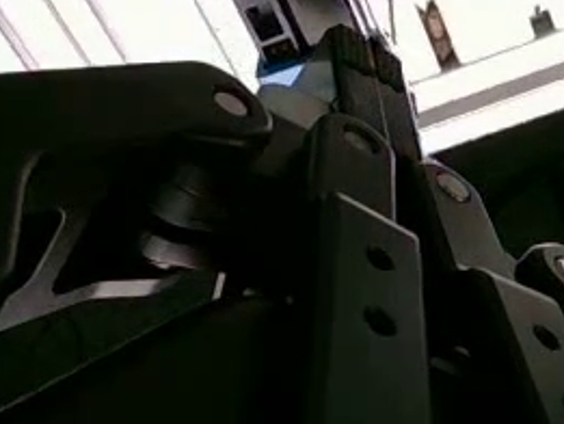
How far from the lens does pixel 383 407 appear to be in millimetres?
76

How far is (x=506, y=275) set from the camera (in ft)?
0.379

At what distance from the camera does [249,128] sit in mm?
111

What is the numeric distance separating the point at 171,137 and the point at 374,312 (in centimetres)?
3.3

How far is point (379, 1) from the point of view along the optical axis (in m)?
0.194

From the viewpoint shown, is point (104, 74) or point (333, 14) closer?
point (104, 74)

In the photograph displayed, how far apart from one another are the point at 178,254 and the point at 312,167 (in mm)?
21

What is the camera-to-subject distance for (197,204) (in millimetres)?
110

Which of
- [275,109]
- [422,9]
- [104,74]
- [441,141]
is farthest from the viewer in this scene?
[441,141]

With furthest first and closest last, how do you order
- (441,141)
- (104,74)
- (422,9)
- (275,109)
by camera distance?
(441,141) → (422,9) → (275,109) → (104,74)

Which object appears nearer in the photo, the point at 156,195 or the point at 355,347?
the point at 355,347

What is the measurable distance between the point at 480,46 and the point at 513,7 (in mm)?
20

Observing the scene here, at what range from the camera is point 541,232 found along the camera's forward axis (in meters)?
1.376

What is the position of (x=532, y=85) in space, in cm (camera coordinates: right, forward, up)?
(10.5, 35.2, 5.3)

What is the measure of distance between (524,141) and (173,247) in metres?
1.234

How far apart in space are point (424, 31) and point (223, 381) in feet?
0.921

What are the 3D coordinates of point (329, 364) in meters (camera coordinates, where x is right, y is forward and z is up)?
(0.004, 0.077, -0.013)

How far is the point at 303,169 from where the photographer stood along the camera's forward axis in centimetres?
11.4

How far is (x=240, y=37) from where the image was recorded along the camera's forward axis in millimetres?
345

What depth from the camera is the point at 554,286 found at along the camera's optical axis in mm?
116

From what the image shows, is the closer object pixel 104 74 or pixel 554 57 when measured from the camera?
pixel 104 74

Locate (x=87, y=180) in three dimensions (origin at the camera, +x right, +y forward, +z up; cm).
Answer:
(-2.2, 9.6, 0.4)

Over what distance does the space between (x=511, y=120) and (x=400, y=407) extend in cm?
30.2
